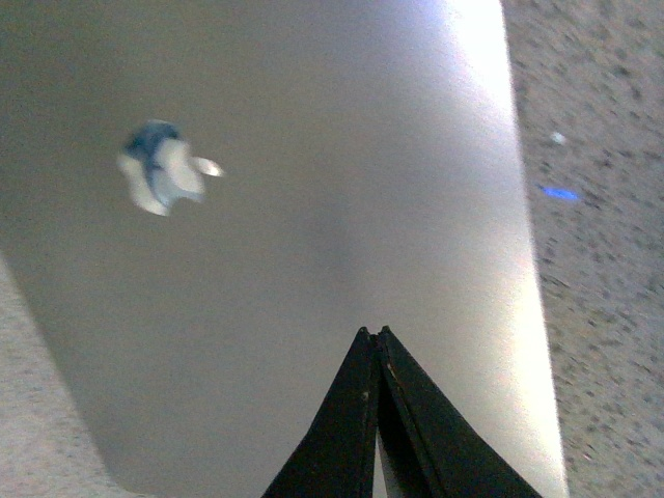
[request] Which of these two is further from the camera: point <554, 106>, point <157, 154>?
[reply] Point <157, 154>.
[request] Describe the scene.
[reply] A closed silver-grey laptop with a shiny apple logo lies on a speckled stone-like surface, seen from close above. A dark, pointed gripper reaches in from the bottom edge. There is a small blue mark on the surface to the right.
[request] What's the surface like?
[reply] Speckled grey, like granite or terrazzo.
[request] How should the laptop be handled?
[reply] Grip it gently by its edges and keep it level, so the smooth lid isn't scratched or pressed.
